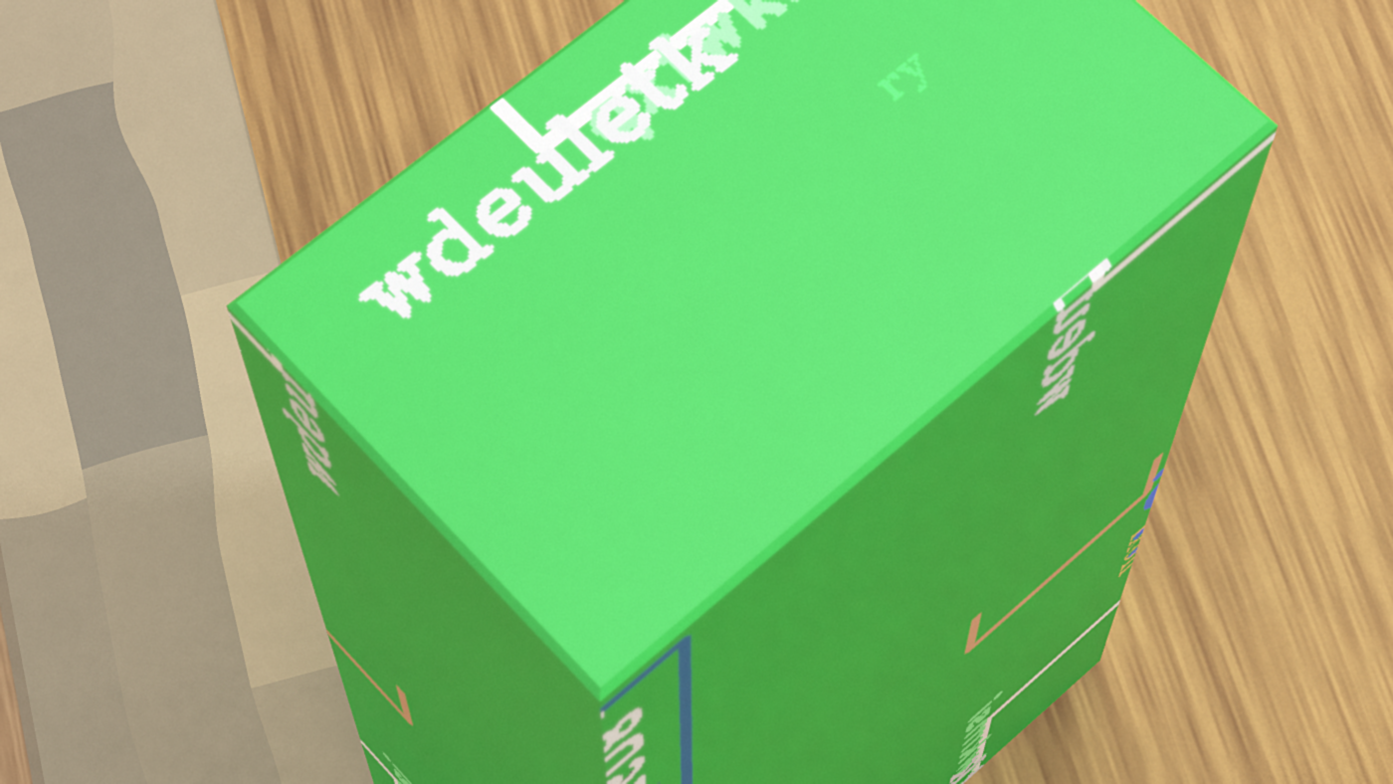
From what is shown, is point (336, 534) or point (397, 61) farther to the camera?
point (397, 61)

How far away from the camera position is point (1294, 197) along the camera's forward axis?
0.498 meters

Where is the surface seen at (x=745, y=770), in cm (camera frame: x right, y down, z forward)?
(0.6, 4.3, 35.4)

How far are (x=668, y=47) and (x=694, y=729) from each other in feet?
0.233

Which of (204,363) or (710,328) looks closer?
(710,328)

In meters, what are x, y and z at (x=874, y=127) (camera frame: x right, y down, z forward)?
(0.018, -0.027, 0.319)

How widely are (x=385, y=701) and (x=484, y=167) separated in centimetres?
10.0

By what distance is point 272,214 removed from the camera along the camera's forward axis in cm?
49.7

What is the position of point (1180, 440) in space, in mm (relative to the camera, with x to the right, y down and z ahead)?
(75, 7, 480)

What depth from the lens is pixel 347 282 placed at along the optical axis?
12.27 inches

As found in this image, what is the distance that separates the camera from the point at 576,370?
1.009ft

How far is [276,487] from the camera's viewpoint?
477mm

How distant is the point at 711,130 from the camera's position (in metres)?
0.319

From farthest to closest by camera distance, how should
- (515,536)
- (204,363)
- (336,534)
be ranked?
(204,363)
(336,534)
(515,536)

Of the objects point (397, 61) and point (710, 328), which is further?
point (397, 61)

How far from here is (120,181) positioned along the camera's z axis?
0.500m

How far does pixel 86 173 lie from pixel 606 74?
20.0 cm

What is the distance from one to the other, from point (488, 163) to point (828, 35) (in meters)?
0.038

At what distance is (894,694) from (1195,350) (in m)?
0.056

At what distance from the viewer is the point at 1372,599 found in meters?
0.469

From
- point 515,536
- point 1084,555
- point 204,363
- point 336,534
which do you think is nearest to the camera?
point 515,536

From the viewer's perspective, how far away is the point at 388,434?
0.999 feet

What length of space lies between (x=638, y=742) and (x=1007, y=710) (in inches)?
5.37
